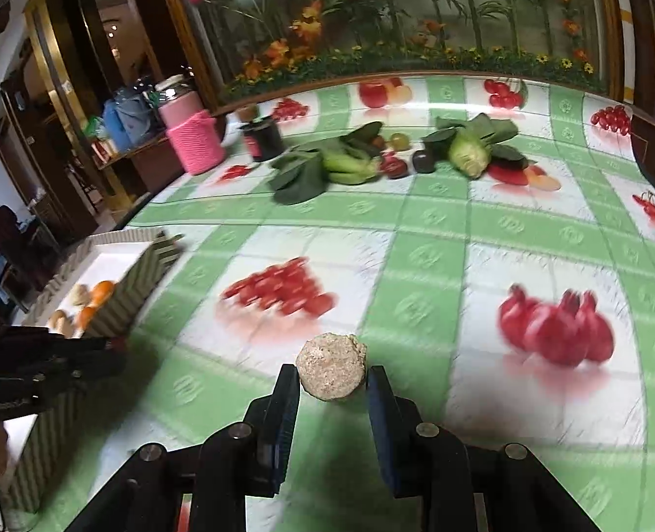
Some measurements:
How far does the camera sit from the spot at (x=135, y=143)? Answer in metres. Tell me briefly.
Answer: Close to 1.335 metres.
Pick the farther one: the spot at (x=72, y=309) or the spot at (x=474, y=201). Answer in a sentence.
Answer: It would be the spot at (x=72, y=309).
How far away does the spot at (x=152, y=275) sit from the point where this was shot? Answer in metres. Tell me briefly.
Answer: Close to 0.262 metres.
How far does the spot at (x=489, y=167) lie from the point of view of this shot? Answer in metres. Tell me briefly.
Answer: Somewhere near 0.292 metres.
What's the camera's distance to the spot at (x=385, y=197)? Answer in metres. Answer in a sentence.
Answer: That's 0.281 metres.
